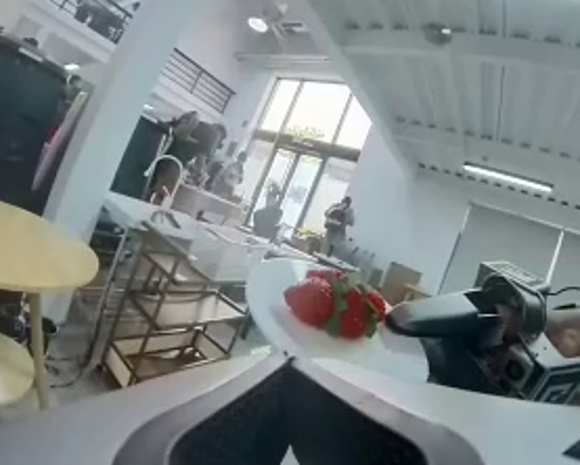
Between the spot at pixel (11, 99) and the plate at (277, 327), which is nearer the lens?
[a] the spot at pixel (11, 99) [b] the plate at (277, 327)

b

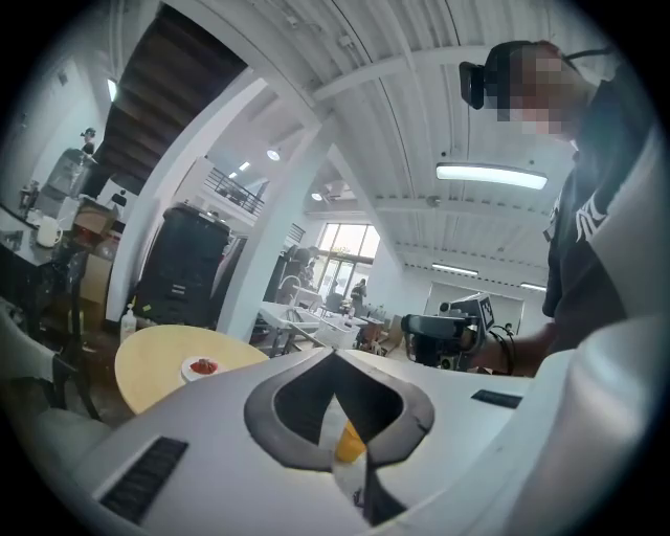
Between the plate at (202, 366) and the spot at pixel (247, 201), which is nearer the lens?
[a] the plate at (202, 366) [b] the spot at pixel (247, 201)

a

